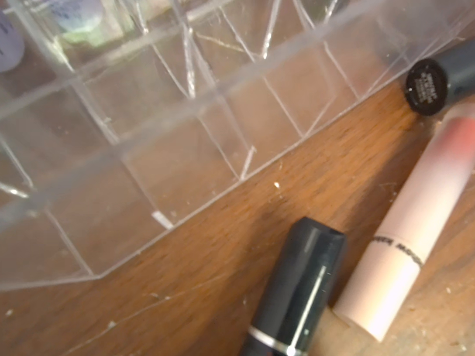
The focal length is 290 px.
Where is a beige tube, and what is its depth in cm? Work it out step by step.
Position in the image: (408, 232)
Opposite edges: (393, 203), (441, 229)
Size in the image = √((441 - 393)² + (229 - 203)²) = 55 px
Actual size ≈ 1.9 cm
Distance from the camera = focal length · actual size / size in the image = 290 · 1.9 / 55 = 10.0 cm
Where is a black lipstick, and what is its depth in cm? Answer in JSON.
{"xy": [449, 75], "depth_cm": 11.7}
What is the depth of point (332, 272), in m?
0.097
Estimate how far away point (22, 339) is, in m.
0.093
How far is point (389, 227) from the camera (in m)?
0.108
